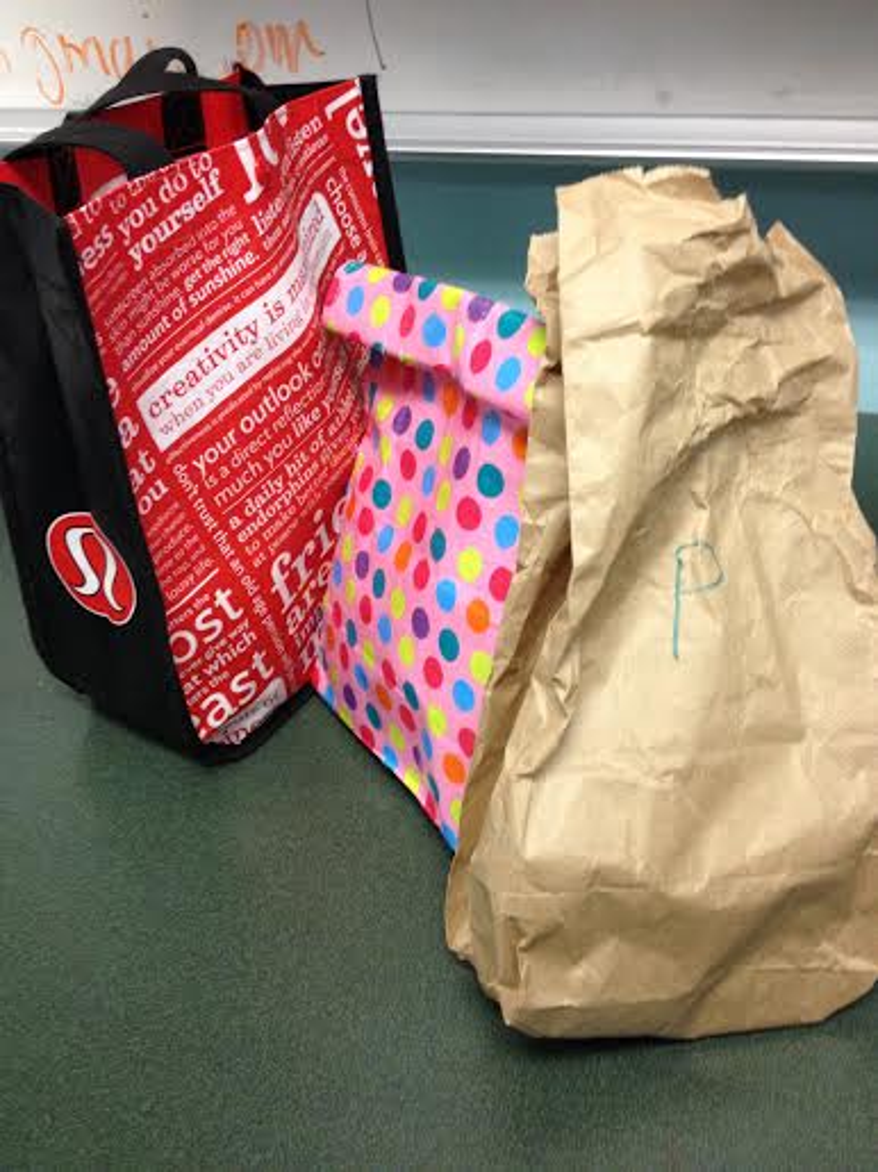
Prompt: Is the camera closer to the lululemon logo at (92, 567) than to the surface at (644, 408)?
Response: no

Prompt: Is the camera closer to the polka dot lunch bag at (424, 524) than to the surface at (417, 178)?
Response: yes

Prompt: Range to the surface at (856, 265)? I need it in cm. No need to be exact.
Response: 91 cm

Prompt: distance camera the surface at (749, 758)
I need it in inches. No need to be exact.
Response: 24 in

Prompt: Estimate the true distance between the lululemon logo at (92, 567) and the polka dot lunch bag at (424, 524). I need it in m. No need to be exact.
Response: 0.15 m

